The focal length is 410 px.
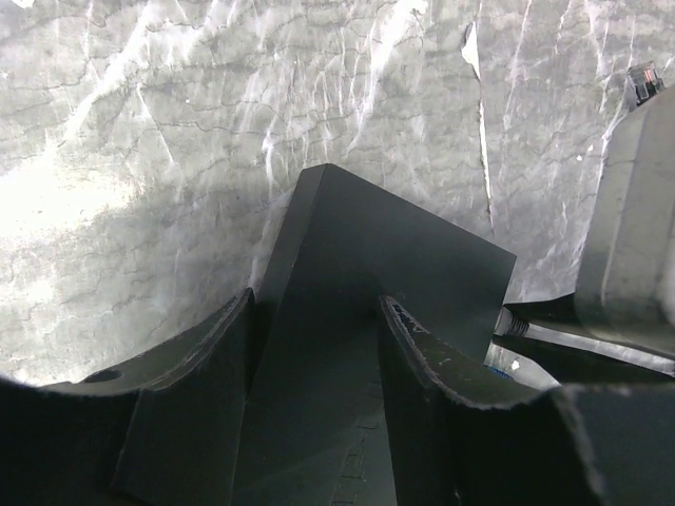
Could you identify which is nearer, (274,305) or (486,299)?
(274,305)

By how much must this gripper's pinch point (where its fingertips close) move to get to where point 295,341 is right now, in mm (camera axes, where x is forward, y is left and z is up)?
(-10, 8, -11)

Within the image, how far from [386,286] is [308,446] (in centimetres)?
6.4

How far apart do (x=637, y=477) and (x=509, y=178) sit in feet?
0.657

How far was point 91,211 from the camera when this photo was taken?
13.7 cm

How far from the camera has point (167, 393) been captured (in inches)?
2.67

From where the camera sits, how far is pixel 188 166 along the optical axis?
0.487 ft

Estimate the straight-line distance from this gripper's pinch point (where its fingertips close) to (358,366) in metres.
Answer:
0.028

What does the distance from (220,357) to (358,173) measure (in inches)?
4.11

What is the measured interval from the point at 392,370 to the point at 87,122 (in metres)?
0.125

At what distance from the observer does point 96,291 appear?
5.48 inches

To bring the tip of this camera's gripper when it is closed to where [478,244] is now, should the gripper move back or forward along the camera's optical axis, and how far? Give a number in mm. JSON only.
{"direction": "forward", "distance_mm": 24}

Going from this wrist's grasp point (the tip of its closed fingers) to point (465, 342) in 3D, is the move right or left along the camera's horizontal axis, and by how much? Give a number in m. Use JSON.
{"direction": "right", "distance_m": 0.062}

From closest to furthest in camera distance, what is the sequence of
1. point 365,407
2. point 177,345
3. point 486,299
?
point 177,345 < point 365,407 < point 486,299

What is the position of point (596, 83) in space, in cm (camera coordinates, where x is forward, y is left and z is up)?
(23.2, -14.8, 9.8)

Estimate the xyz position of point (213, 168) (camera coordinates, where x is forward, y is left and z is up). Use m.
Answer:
(0.152, 0.045, 0.032)

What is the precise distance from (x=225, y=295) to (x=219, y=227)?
26 millimetres

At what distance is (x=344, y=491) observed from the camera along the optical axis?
157mm

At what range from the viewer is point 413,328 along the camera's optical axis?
110 millimetres

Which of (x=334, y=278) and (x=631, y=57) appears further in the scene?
(x=631, y=57)

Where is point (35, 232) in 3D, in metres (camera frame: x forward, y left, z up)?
(0.131, 0.097, 0.007)

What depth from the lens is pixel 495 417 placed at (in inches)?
1.78

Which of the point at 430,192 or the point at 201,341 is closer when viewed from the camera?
the point at 201,341

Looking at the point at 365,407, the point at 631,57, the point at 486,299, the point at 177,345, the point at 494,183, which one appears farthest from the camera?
the point at 631,57

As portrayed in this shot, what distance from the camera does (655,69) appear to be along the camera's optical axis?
25.0 centimetres

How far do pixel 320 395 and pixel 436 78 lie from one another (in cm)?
14.7

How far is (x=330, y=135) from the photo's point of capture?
0.169 m
